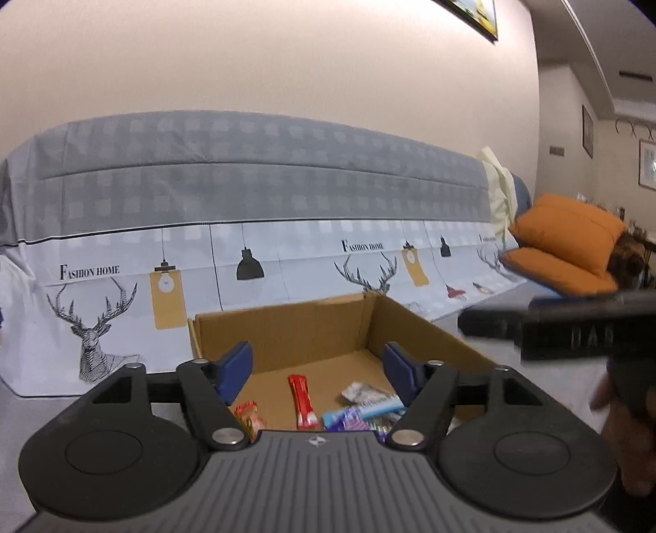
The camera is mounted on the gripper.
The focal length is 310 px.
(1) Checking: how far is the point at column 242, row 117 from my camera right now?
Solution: approx. 608 mm
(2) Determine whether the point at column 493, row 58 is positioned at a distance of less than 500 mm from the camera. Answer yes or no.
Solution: no
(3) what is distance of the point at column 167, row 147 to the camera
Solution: approx. 534 mm
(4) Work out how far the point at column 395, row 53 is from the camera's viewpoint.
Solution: approx. 873 mm
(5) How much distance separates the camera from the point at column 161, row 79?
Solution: approx. 589 mm
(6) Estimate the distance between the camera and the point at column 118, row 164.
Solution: approx. 487 mm
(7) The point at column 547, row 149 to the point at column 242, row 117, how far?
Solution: approx. 2930 mm
